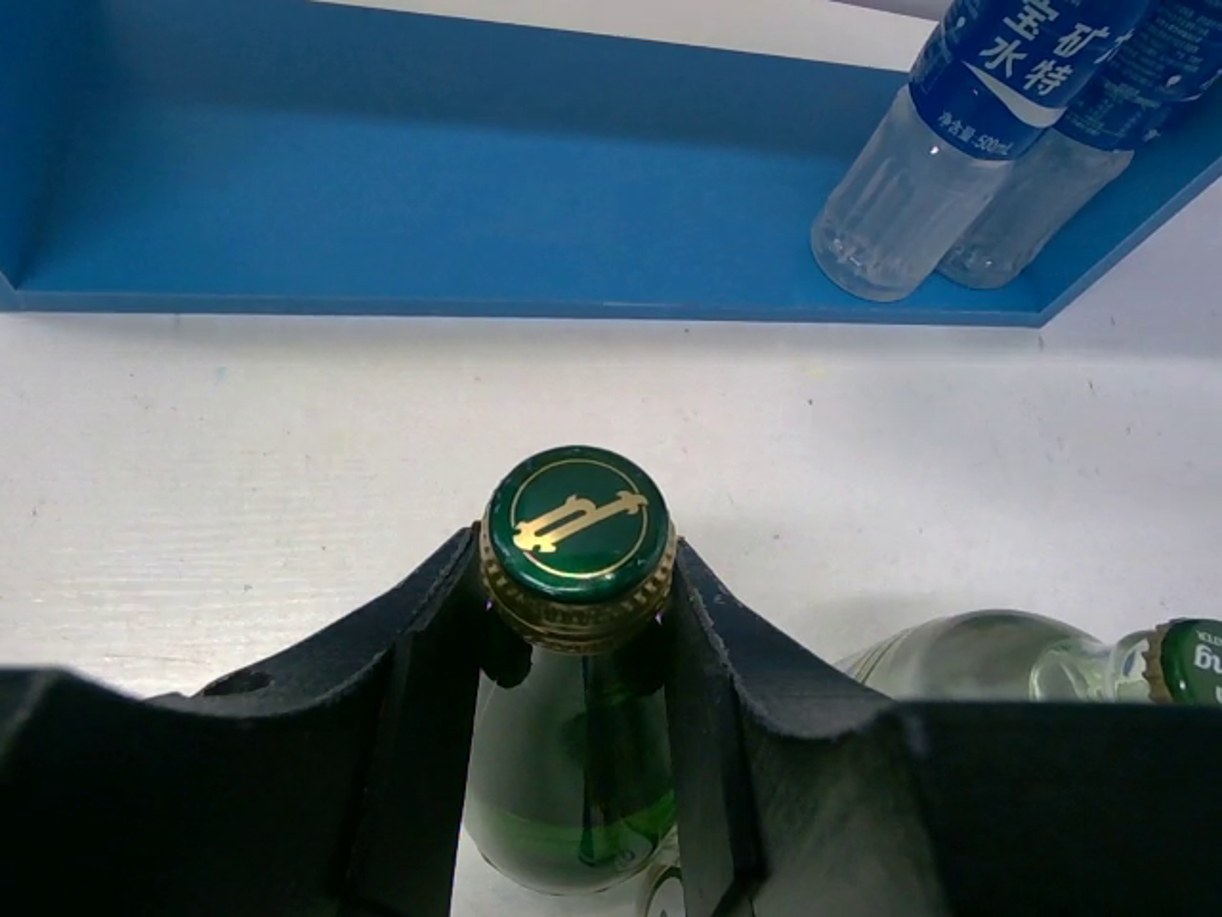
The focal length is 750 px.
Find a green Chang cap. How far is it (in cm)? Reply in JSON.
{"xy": [579, 533], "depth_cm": 11.8}
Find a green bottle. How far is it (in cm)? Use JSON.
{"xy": [569, 791], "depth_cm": 14.8}
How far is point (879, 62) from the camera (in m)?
0.501
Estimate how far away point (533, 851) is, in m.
0.162
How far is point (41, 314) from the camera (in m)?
0.292
